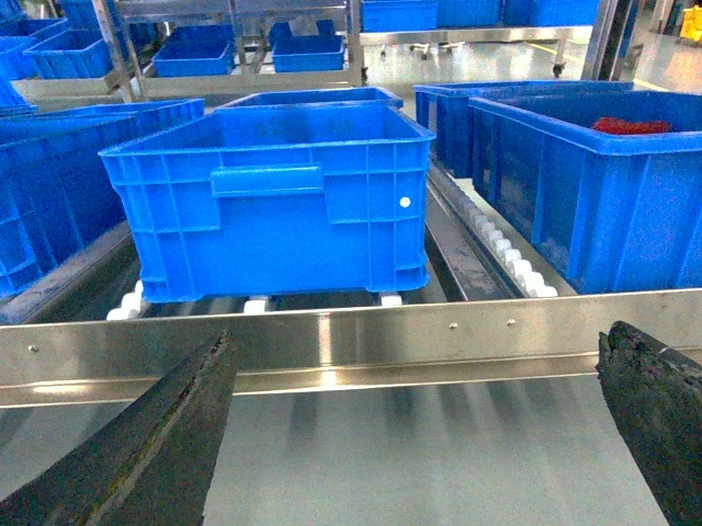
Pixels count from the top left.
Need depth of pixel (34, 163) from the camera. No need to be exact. 54 centimetres, roughly.
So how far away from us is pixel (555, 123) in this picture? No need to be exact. The depth is 45 centimetres.
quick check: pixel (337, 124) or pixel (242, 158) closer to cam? That would be pixel (242, 158).
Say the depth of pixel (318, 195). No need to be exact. Approximately 42 centimetres.
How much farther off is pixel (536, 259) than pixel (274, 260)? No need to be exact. 14 centimetres.
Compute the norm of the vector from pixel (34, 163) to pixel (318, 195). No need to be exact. That's roughly 38 centimetres.
